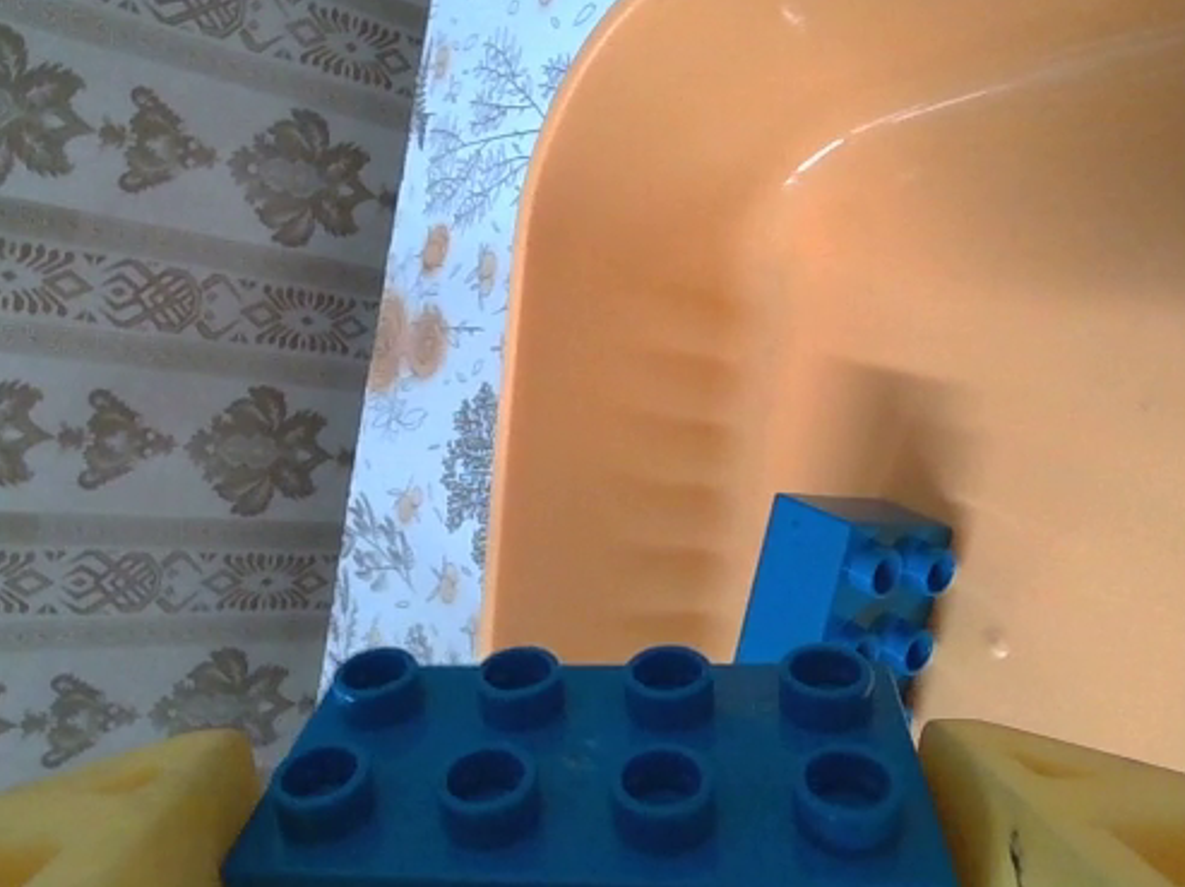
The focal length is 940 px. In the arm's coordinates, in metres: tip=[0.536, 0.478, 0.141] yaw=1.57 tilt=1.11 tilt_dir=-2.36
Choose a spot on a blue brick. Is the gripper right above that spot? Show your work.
Blue brick: at (580, 796)
Where the gripper would land: (586, 768)
Gap right in the picture ~ 0.007 m
Gap up in the picture ~ -0.001 m
Picture right, in the arm's axes = (cos(yaw), sin(yaw)) = (cos(1.57), sin(1.57)) = (0.001, 1.000)
Picture up, in the arm's axes = (-sin(yaw), cos(yaw)) = (-1.000, 0.001)
Move = gap right * picture right + gap up * picture up = 0.007 * (0.001, 1.000) + (-0.001) * (-1.000, 0.001) = (0.001, 0.007) m
Target = tip + move = (0.536, 0.478) + (0.001, 0.007) = (0.537, 0.485) m
Distance to move = sqrt(0.001**2 + 0.007**2) = 0.007 m
Lined up (within 0.02 m)? 0.007 < 0.02, so yes
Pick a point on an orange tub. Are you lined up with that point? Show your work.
Orange tub: at (1049, 268)
Where the gripper would land: (586, 768)
Gap right in the picture ~ 0.001 m
Gap up in the picture ~ 0.078 m
Picture right, in the arm's axes = (cos(yaw), sin(yaw)) = (cos(1.57), sin(1.57)) = (0.001, 1.000)
Picture up, in the arm's axes = (-sin(yaw), cos(yaw)) = (-1.000, 0.001)
Move = gap right * picture right + gap up * picture up = 0.001 * (0.001, 1.000) + 0.078 * (-1.000, 0.001) = (-0.078, 0.001) m
Target = tip + move = (0.536, 0.478) + (-0.078, 0.001) = (0.458, 0.479) m
Distance to move = sqrt((-0.078)**2 + 0.001**2) = 0.078 m
Lined up (within 0.02 m)? 0.078 >= 0.02, so no
